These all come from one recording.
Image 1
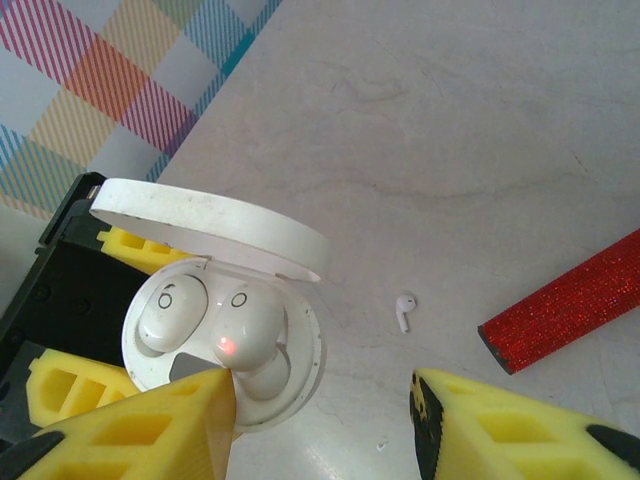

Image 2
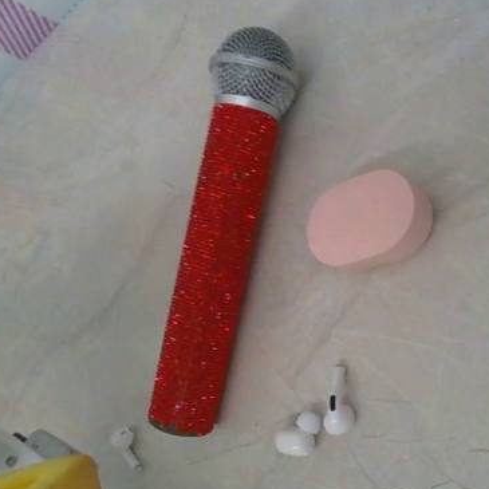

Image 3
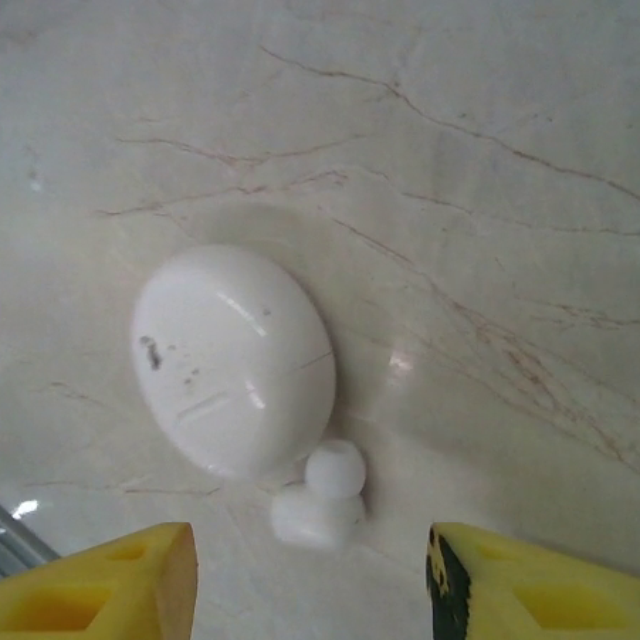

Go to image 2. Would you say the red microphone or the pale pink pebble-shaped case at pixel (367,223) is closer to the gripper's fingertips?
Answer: The pale pink pebble-shaped case
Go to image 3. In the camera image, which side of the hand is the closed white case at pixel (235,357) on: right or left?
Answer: Left
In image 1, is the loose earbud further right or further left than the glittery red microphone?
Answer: Left
